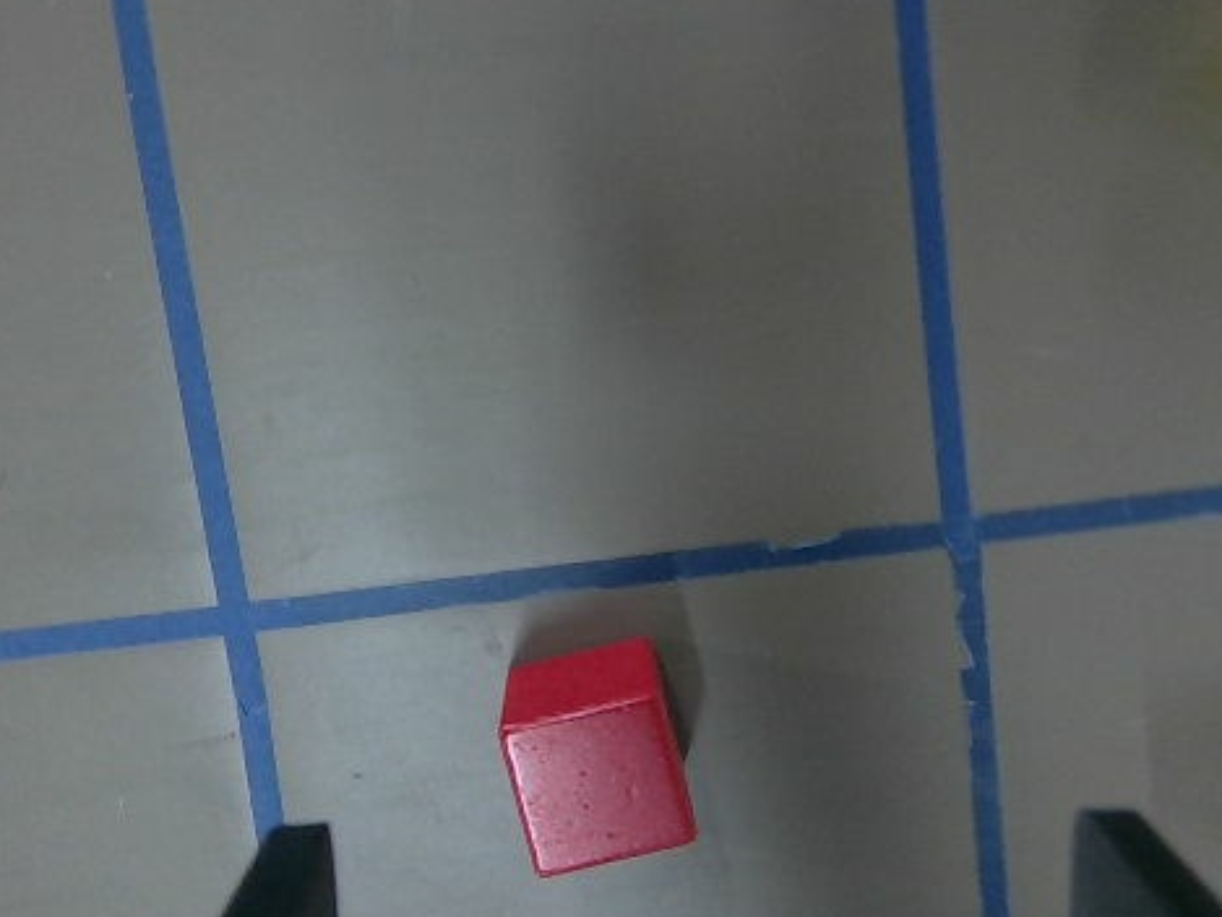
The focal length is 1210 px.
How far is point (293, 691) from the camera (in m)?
0.402
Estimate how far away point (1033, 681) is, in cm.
40.7
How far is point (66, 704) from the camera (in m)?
0.400
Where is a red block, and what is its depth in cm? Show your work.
Pixel: (590, 751)
Endpoints: (568, 654), (615, 857)
Size in the image = √((615 - 568)² + (857 - 654)²) = 208 px
Real size ≈ 6.4 cm
Distance from the camera = focal length × real size / size in the image = 1210 × 6.4 / 208 = 37.2 cm
